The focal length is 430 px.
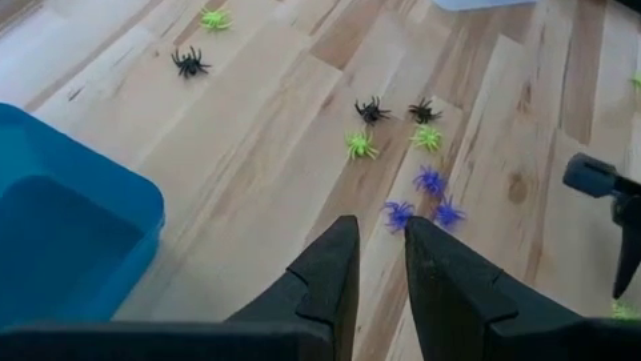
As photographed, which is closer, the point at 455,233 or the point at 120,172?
the point at 120,172

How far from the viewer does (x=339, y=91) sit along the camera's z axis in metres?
0.403

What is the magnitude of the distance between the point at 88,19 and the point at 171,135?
0.138m

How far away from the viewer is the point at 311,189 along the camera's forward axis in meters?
0.351

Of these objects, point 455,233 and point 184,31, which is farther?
point 184,31

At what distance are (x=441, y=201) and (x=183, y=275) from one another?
0.707ft

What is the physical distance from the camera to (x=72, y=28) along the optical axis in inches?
14.65

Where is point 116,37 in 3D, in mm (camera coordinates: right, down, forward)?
(-175, -123, 377)

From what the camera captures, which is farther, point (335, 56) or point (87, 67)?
point (335, 56)

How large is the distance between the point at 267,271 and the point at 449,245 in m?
0.243

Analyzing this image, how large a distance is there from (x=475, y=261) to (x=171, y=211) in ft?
0.909

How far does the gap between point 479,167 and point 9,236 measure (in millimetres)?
368

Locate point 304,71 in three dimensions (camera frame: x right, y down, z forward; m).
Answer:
(-0.014, -0.103, 0.405)

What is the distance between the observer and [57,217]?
300 millimetres

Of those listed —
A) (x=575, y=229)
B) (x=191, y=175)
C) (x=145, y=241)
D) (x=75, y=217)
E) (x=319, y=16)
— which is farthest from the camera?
(x=319, y=16)

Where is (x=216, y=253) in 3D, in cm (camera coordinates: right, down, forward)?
(-7.3, 5.2, 31.3)

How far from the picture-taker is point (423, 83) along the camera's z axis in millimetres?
431

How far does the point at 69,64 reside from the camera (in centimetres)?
35.6

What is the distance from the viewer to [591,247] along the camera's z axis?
0.383 meters

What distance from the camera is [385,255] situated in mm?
339

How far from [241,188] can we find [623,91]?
47.4 centimetres

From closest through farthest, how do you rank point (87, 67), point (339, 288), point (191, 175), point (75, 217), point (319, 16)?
point (339, 288)
point (75, 217)
point (191, 175)
point (87, 67)
point (319, 16)

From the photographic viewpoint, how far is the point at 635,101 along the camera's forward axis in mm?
495
